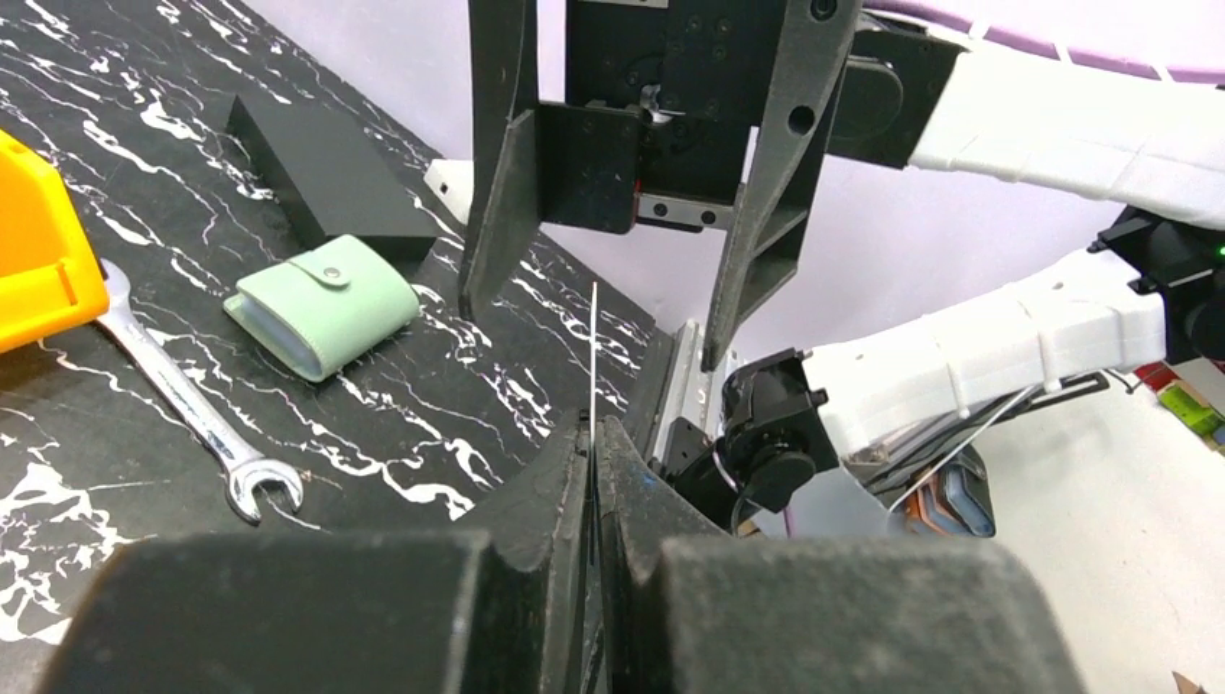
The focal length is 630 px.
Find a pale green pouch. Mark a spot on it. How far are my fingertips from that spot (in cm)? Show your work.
Where the fingertips would meet: at (591, 427), depth ≈ 14.9 cm
Pale green pouch: at (330, 302), depth ≈ 38.6 cm
Forward = object depth - fingertip depth = 38.6 - 14.9 = 23.7 cm
Right of the fingertips ≈ -16.6 cm
Down from the fingertips ≈ -4.9 cm
Total distance = √(forward² + right² + down²) = √(23.7² + (-16.6)² + (-4.9)²) = 29.3 cm
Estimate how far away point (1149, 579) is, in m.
2.183
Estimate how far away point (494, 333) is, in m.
0.515
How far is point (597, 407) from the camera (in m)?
0.535
